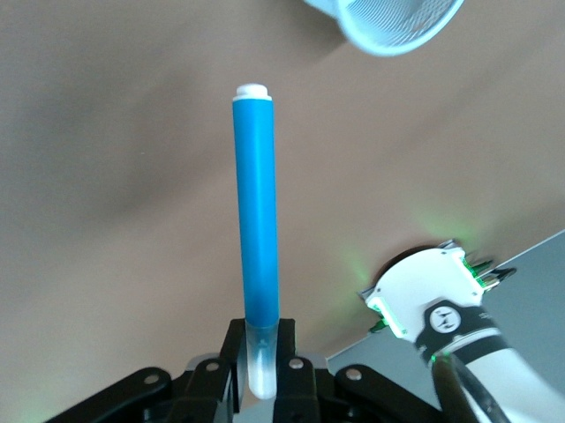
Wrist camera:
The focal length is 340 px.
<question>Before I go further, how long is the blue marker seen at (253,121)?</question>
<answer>13.2 centimeters.</answer>
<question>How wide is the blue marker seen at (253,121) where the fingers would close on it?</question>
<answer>1.4 centimeters.</answer>
